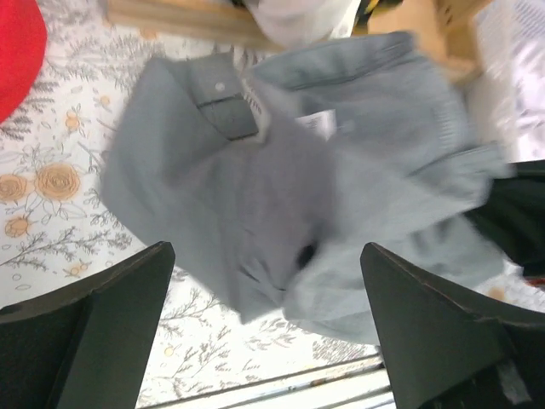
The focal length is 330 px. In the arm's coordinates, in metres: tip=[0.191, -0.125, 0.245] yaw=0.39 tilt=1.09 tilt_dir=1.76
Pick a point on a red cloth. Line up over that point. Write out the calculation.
Red cloth: pixel (23, 33)
Going straight down, the gripper lands at: (193, 261)
Error right in the picture ≈ -0.178 m
Error up in the picture ≈ 0.222 m
Picture right, in the arm's axes = (cos(yaw), sin(yaw)) = (cos(0.39), sin(0.39)) = (0.925, 0.380)
Picture up, in the arm's axes = (-sin(yaw), cos(yaw)) = (-0.380, 0.925)
Move = error right × picture right + error up × picture up = -0.178 × (0.925, 0.380) + 0.222 × (-0.380, 0.925) = (-0.249, 0.138) m
Goal = tip + move = (0.191, -0.125) + (-0.249, 0.138) = (-0.058, 0.013) m
Distance to move = √((-0.249)² + 0.138²) = 0.285 m
Lined up before moving (within 0.02 m)? 0.285 ≥ 0.02, so no
